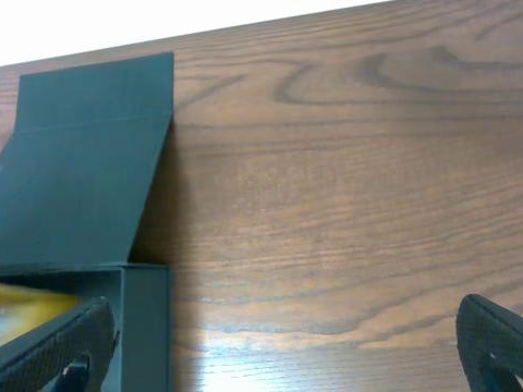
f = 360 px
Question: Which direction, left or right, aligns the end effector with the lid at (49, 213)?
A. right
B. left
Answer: B

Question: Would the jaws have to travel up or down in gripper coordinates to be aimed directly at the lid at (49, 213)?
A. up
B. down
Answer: B

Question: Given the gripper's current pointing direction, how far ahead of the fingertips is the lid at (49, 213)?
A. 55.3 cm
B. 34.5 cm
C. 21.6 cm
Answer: C

